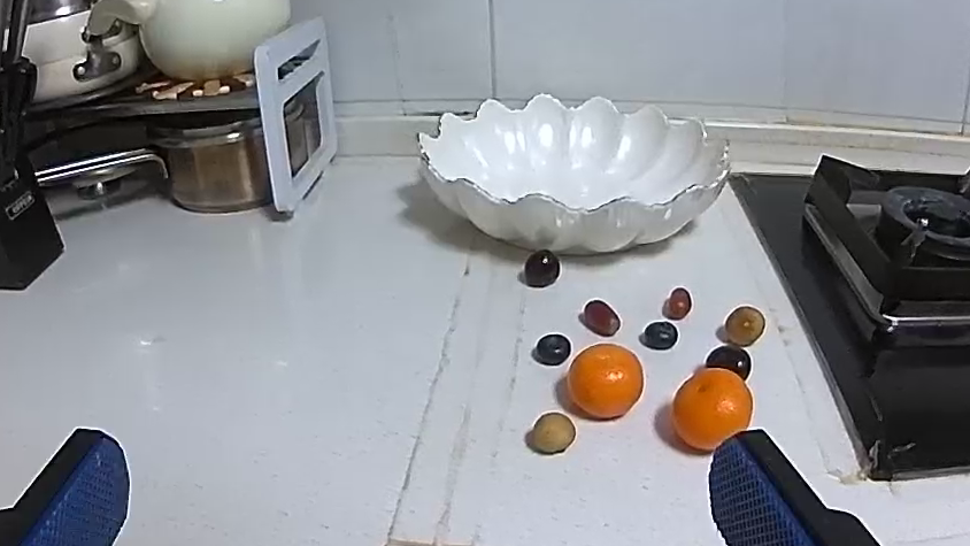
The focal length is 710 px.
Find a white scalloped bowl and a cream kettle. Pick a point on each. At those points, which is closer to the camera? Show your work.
White scalloped bowl: pixel (583, 181), depth ~ 69.9 cm
Cream kettle: pixel (206, 4), depth ~ 62.8 cm
Depths: 62.8 < 69.9
Answer: cream kettle
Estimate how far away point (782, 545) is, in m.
0.081
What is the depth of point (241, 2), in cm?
64.4
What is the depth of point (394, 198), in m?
0.709
